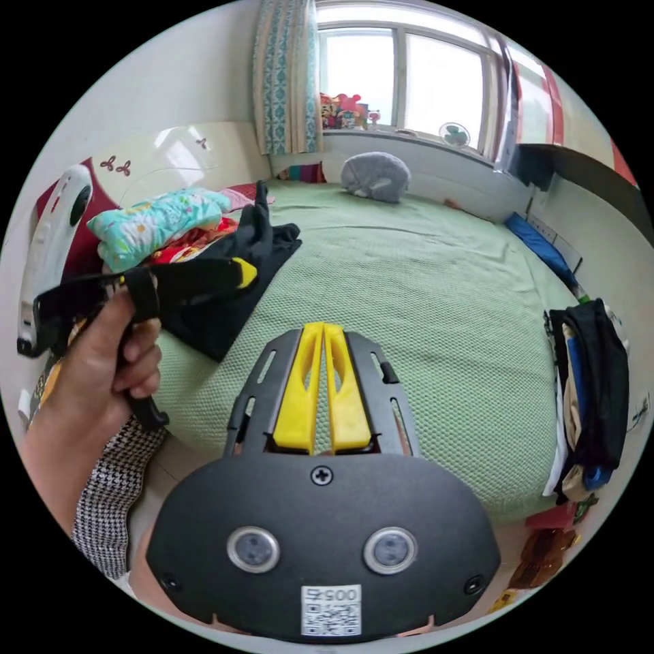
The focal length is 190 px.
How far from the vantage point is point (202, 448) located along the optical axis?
0.228m

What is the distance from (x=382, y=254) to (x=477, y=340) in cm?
31.4

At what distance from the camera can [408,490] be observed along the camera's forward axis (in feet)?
0.129

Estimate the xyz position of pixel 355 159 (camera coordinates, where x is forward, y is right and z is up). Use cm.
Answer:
(83.5, 17.4, 98.3)

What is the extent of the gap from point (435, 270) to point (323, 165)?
142.0 cm

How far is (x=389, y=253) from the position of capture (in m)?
0.477

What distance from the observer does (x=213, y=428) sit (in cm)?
22.7

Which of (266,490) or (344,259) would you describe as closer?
(266,490)

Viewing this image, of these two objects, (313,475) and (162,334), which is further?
(162,334)

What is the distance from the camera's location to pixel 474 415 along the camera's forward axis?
20.3 centimetres

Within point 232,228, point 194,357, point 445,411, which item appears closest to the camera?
point 445,411

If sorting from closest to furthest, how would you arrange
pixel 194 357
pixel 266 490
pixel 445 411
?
pixel 266 490 < pixel 445 411 < pixel 194 357

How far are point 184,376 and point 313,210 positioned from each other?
809 millimetres

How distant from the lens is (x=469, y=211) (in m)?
1.057

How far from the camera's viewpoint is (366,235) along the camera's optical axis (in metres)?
0.552

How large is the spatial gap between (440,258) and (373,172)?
779 mm

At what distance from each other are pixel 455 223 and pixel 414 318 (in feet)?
2.859

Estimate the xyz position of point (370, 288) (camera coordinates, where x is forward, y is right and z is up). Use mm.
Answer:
(387, 93, 86)

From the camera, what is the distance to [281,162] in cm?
124.0

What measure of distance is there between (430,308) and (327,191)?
117.1cm

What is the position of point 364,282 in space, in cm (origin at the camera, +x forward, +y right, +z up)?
(39.9, 8.4, 10.2)

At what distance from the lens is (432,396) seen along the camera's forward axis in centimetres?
23.4
